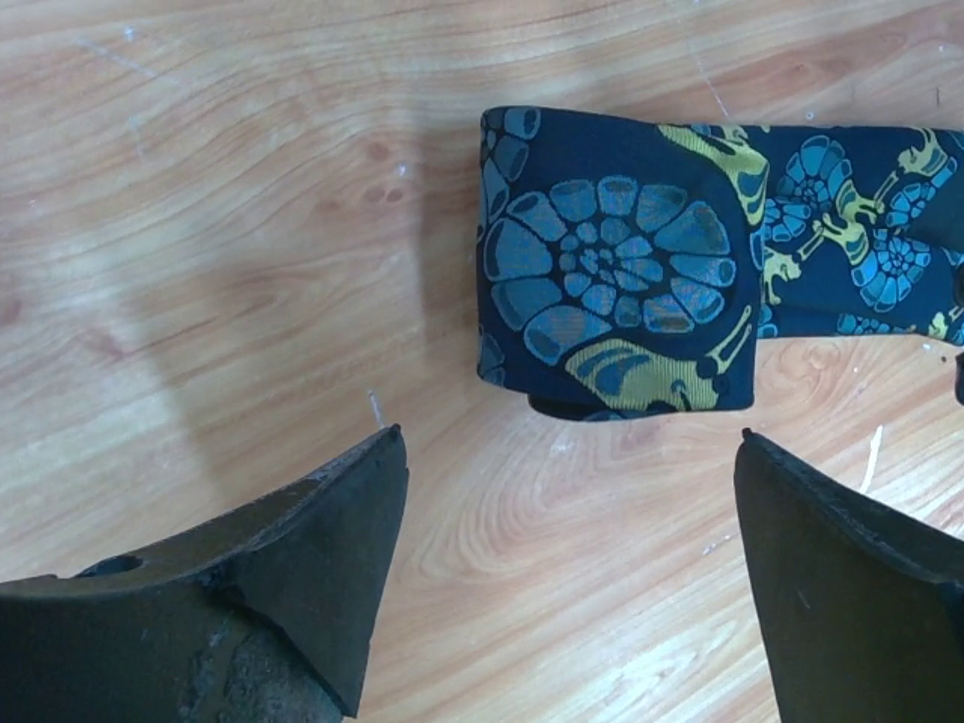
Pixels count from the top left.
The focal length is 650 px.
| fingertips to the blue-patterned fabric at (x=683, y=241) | 52 mm |
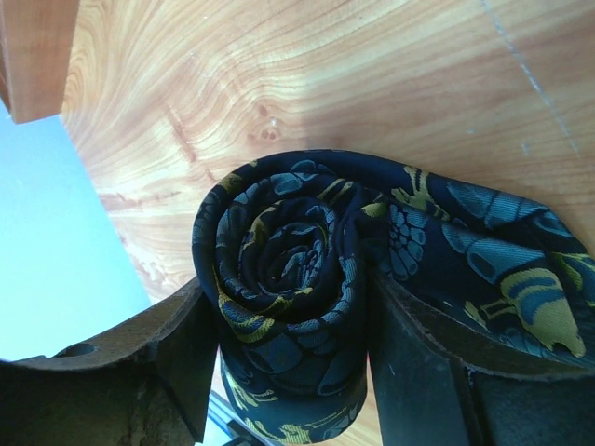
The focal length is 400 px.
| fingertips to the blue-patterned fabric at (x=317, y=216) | 28 mm |
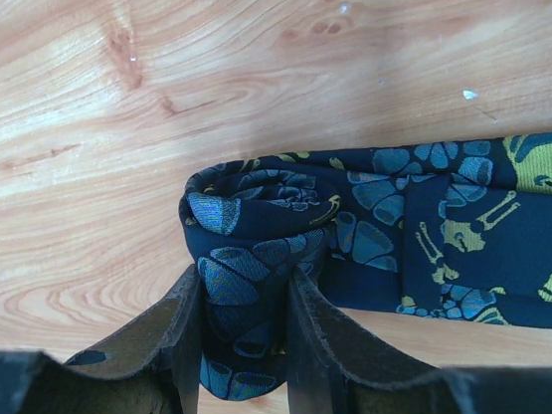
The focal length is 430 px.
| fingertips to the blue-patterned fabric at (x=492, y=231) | 81 mm |
